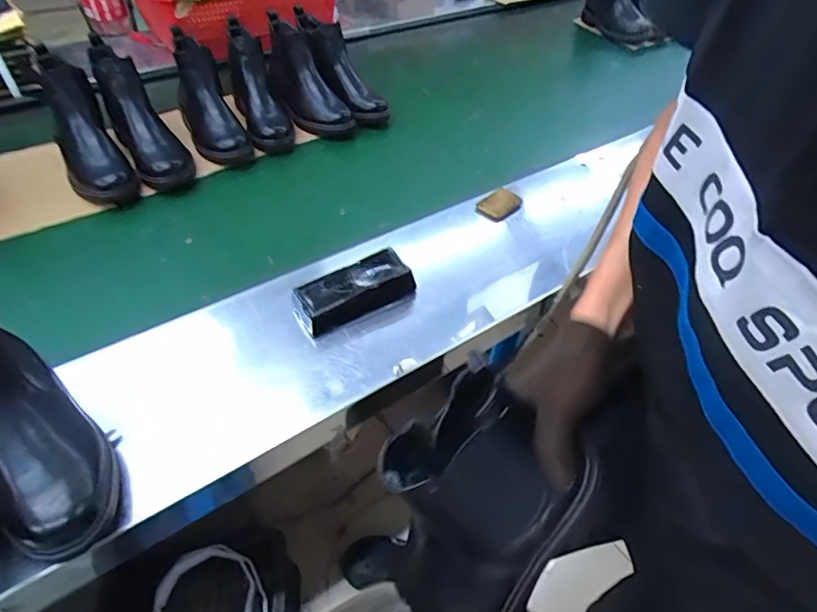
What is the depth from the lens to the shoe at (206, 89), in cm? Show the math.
Edges: (172, 28), (234, 167)
Actual size parallel to the image plane ≈ 28.3 cm
Apparent size = √((234 - 172)² + (167 - 28)²) = 152 px
Focal length ≈ 510 px
Distance from the camera = focal length × actual size / apparent size = 510 × 28.3 / 152 = 95.0 cm
